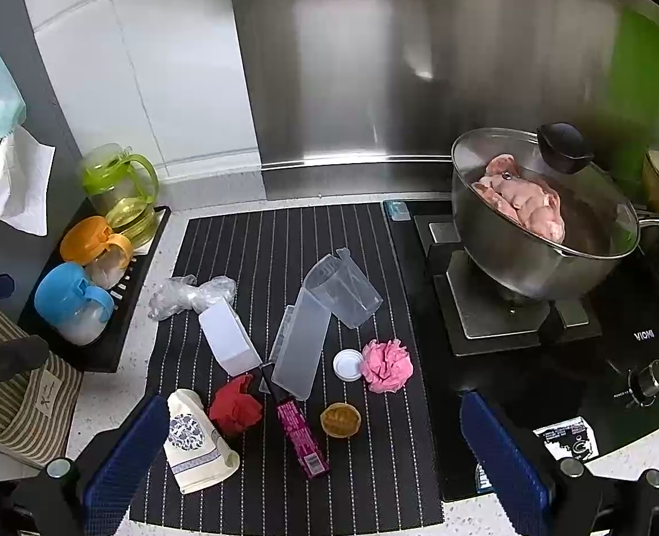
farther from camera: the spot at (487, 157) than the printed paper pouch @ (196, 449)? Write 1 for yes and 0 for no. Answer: 1
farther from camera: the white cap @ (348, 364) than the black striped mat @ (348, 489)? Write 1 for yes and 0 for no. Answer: 1
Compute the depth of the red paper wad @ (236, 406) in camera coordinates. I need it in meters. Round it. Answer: The depth is 0.29m.
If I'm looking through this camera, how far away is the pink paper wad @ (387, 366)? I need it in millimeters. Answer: It's roughly 325mm from the lens.
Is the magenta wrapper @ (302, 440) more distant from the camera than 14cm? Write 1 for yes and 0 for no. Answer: 1
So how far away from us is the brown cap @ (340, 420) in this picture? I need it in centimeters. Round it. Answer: The brown cap @ (340, 420) sits about 30cm away.
